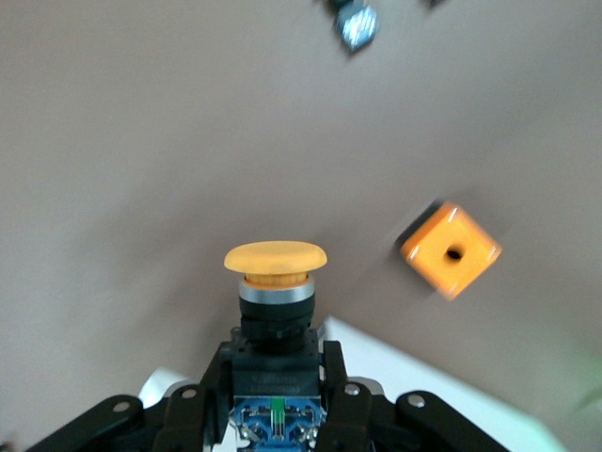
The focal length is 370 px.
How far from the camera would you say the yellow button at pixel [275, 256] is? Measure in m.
0.142
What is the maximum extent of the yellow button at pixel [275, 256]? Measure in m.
0.040
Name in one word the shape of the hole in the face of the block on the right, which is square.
Round
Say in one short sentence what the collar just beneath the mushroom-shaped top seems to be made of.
It seems to be made of silvery metal.
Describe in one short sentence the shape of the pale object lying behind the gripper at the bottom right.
It has a flat shape with straight edges.
